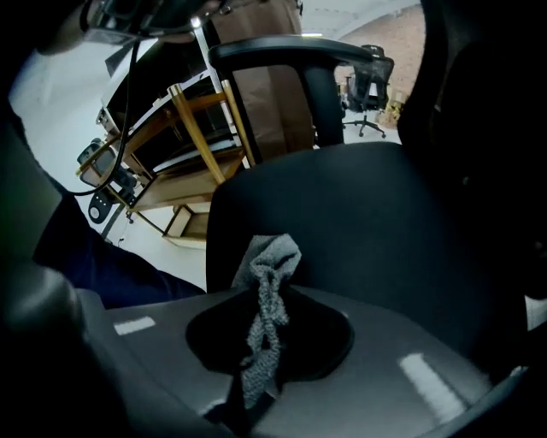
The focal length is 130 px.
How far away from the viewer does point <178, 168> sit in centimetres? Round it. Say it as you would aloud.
Fifty-eight centimetres.
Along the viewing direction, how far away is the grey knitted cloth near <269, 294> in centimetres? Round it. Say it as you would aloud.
Ten centimetres.
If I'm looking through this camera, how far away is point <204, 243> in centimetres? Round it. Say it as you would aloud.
Sixty-four centimetres.
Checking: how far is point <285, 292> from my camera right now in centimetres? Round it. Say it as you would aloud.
Nine centimetres.
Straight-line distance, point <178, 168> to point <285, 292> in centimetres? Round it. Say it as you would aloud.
Seventy-eight centimetres.
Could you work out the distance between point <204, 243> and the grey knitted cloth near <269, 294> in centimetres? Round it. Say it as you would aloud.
Sixty-six centimetres.
